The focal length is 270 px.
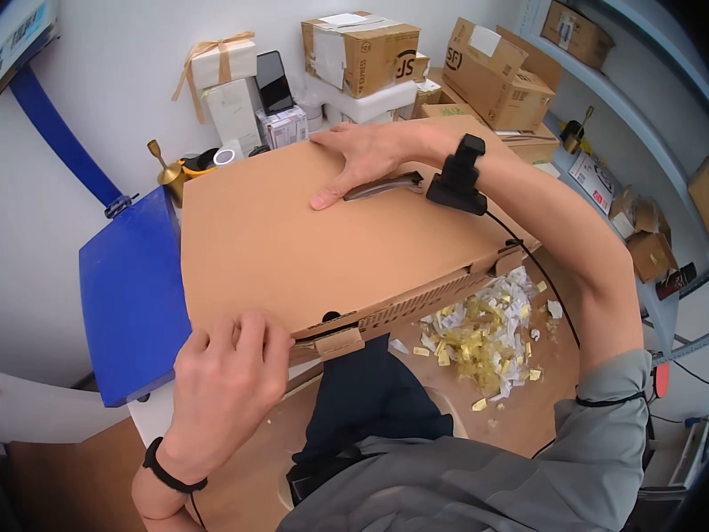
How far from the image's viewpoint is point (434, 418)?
558 mm

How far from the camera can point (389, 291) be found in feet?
0.882

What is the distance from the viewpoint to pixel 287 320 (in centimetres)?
25.0

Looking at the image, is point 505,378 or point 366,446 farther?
point 505,378

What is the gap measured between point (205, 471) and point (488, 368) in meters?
1.229

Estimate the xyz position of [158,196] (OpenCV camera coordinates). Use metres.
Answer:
(-0.429, -0.154, 0.474)

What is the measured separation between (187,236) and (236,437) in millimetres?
238

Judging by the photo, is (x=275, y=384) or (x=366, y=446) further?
(x=366, y=446)

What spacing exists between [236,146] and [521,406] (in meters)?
1.550

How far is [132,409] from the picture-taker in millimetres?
371

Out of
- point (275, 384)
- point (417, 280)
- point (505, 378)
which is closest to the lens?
point (275, 384)

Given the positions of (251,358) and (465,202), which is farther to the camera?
(465,202)

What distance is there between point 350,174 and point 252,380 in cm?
22.5

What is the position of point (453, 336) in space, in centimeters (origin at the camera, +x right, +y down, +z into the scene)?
(43.1, 30.1, 109.7)

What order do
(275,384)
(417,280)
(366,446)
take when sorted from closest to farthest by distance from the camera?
1. (275,384)
2. (417,280)
3. (366,446)

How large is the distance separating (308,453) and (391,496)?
319 millimetres

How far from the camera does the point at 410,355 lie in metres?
1.159

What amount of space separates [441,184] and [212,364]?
0.273 metres

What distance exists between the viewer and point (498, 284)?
118.0 cm

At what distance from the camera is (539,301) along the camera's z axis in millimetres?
1246

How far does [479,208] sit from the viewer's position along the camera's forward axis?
0.278m

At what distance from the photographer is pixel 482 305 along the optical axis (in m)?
1.127

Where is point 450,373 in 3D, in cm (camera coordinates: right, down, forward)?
(44.5, 48.9, 113.1)
